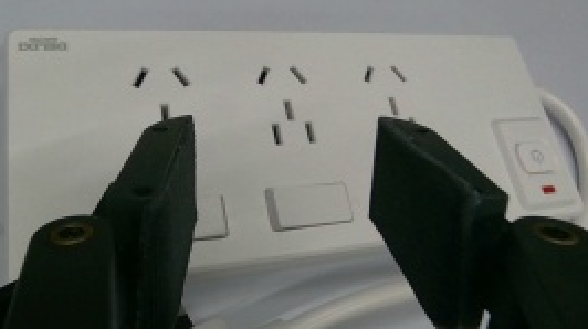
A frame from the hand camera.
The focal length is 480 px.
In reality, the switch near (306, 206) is 13 mm wide.
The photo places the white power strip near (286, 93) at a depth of 175 mm.
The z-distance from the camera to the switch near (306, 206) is 159 mm.
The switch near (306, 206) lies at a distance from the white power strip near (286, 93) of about 43 mm.
